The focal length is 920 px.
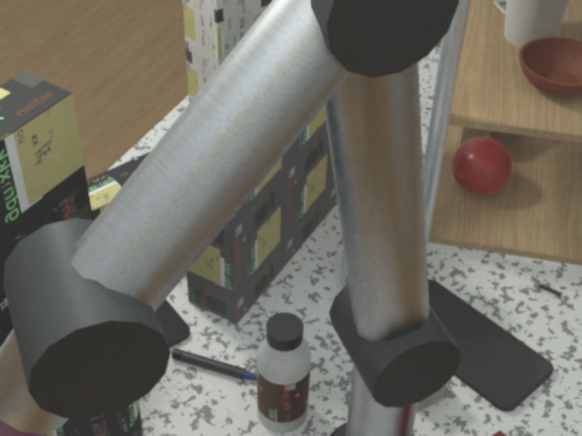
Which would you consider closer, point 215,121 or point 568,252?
point 215,121

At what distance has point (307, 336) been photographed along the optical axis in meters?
0.874

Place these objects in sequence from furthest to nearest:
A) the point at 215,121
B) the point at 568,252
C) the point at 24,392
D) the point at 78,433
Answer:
the point at 568,252 > the point at 78,433 > the point at 24,392 > the point at 215,121

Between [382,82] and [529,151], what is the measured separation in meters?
0.675

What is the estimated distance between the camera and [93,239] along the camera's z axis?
427 mm

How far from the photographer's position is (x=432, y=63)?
1.231m

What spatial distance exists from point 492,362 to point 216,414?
255 millimetres

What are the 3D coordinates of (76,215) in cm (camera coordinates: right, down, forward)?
(-19.5, -0.2, 84.1)

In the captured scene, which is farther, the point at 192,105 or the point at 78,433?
the point at 78,433

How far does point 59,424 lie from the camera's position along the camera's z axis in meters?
0.478

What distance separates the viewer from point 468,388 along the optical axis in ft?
2.732

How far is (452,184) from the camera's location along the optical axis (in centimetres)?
103.2

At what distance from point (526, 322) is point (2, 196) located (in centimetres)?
49.8

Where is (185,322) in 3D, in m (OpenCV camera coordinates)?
(-0.099, 0.099, 0.873)

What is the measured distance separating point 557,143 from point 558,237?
0.549ft

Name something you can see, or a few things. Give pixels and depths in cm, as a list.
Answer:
- bottle (283, 374): 74.0 cm
- bowl (553, 65): 92.3 cm

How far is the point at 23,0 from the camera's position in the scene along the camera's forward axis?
8.591 feet

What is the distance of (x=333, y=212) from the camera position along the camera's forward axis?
3.298 feet
